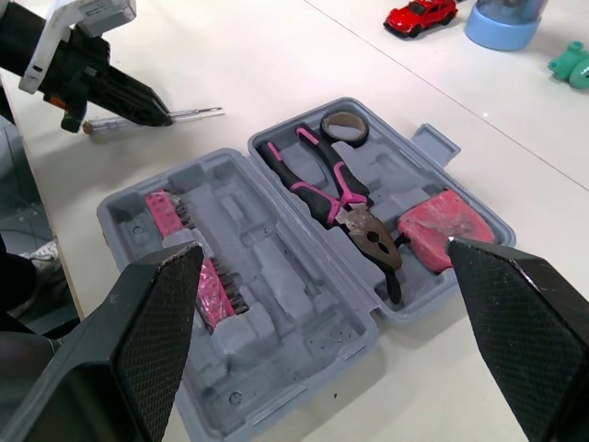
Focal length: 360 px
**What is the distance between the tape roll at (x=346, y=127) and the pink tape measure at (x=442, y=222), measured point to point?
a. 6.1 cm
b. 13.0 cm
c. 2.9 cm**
b. 13.0 cm

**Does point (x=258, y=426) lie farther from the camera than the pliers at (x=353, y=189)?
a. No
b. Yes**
a. No

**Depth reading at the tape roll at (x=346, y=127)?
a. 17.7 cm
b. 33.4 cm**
b. 33.4 cm

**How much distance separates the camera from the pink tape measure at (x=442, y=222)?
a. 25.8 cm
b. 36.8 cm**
a. 25.8 cm

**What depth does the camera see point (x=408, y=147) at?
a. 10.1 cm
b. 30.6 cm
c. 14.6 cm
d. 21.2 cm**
b. 30.6 cm

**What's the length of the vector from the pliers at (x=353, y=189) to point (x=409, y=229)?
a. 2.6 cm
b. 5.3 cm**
b. 5.3 cm

